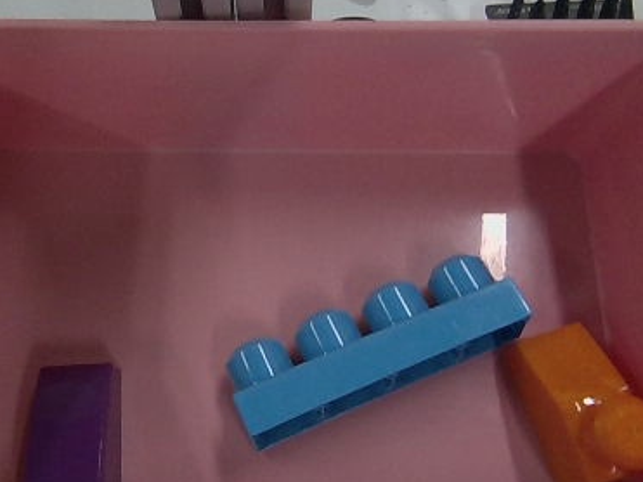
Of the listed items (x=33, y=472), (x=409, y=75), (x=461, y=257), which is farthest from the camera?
(x=461, y=257)

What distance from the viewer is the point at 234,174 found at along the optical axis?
397 mm

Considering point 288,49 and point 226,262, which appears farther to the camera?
point 226,262

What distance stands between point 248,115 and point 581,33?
146 mm

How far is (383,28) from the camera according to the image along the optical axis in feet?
1.023

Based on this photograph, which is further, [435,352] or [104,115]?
[104,115]

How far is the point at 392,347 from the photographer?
33.7 cm

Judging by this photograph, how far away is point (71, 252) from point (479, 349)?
194 millimetres

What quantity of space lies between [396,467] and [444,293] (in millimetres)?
77

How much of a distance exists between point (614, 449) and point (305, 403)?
0.378ft

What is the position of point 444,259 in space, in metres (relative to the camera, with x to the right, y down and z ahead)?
(0.058, 0.008, 0.387)

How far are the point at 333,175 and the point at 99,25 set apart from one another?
142mm

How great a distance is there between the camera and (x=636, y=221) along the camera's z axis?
352 millimetres

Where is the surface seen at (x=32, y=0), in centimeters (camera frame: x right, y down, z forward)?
(-21.1, -17.5, 56.5)

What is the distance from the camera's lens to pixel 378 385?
35.5cm

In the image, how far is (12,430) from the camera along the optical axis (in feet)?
1.151

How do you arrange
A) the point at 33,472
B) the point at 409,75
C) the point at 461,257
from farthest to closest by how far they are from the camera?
the point at 461,257 > the point at 409,75 > the point at 33,472

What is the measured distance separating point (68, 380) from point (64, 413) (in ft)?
0.050

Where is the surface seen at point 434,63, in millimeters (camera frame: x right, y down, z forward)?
(46, -73, 333)

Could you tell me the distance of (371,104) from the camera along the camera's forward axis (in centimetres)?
36.3

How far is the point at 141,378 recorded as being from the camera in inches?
14.24

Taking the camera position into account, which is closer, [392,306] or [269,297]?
[392,306]

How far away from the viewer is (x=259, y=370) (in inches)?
13.39
